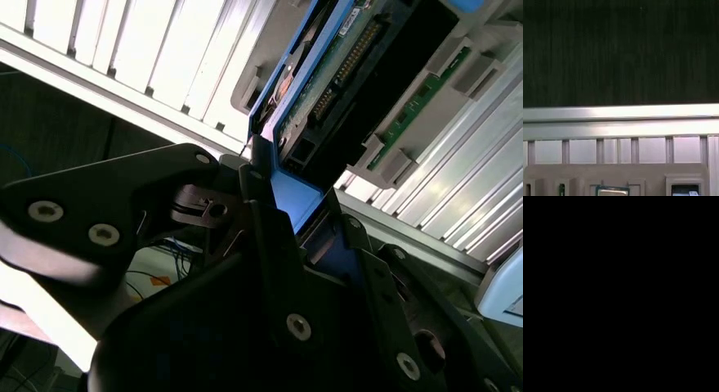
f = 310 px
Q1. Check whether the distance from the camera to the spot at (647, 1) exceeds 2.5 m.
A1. No

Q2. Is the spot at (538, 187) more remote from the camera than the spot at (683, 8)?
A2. No

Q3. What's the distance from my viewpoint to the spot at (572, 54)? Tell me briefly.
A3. Close to 1.24 m.

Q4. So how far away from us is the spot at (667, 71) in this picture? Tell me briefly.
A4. Looks like 1.18 m.

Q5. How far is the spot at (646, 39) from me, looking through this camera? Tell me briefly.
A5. Maybe 1.21 m.

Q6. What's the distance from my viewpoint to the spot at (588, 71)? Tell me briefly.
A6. Its depth is about 1.22 m.

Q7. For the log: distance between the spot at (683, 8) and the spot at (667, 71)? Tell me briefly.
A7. It comes to 0.26 m.

